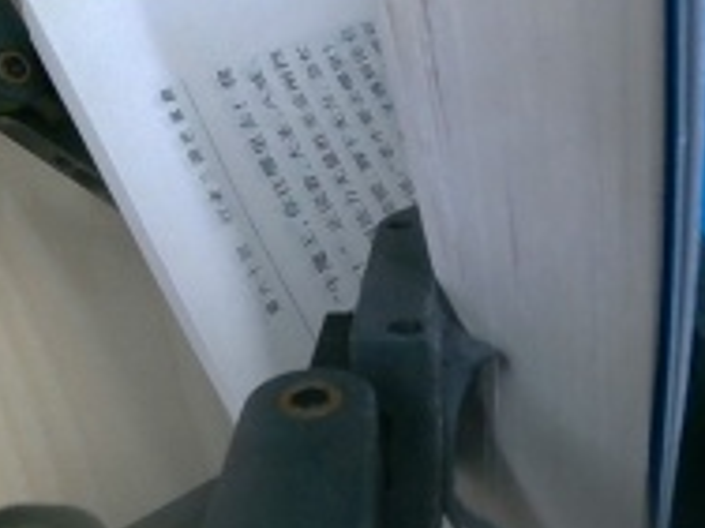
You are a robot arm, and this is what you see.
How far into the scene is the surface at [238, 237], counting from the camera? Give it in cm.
The surface at [238, 237] sits about 13.3 cm away.
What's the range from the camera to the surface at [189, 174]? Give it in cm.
Maybe 13.1 cm.
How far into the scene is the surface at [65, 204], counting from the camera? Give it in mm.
Its depth is about 173 mm.
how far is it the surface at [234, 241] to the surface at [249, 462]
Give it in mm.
Close to 71 mm.
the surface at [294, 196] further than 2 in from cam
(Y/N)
Y.
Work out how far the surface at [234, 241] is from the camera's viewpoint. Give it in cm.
It's roughly 13.2 cm from the lens.
